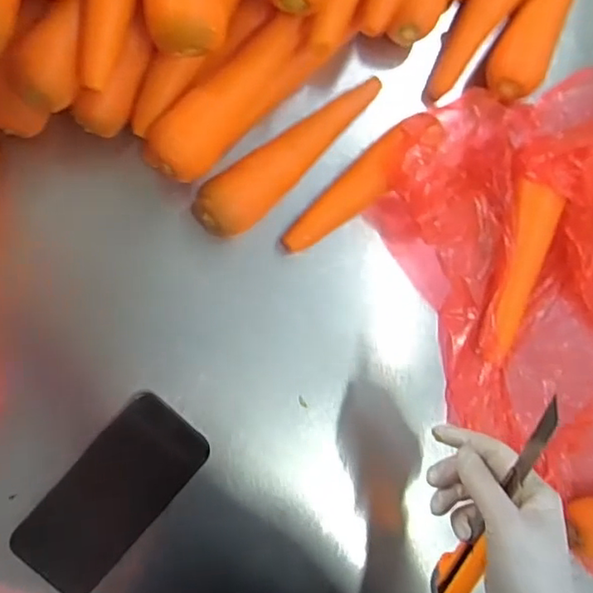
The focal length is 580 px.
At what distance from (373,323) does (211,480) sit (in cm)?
19.8

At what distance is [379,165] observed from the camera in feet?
1.563

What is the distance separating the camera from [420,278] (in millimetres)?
526

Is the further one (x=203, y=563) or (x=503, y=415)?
(x=503, y=415)

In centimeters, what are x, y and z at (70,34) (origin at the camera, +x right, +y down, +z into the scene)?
(-15.6, -17.9, 39.4)

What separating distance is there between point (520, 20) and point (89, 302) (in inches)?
17.43

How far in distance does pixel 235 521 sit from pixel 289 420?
97 millimetres

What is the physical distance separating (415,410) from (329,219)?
0.186m

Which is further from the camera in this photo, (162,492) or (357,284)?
(357,284)

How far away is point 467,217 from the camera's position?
1.615 feet

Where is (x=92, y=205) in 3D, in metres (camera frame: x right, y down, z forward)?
(-0.170, -0.075, 0.473)

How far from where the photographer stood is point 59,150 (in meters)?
0.477

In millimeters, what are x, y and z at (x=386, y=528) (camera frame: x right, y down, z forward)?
(79, 204, 503)

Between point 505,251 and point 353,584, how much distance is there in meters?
0.313

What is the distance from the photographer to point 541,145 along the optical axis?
49.6 centimetres

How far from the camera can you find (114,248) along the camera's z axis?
1.569 feet

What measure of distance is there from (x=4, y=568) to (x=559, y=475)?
1.561 feet

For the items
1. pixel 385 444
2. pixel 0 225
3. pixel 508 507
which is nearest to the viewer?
pixel 508 507

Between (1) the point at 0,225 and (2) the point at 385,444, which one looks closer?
(1) the point at 0,225

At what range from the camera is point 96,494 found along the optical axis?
0.448 meters

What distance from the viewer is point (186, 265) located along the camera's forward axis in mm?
491

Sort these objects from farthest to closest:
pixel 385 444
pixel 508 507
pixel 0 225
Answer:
pixel 385 444
pixel 0 225
pixel 508 507

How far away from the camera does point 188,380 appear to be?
48.5 centimetres
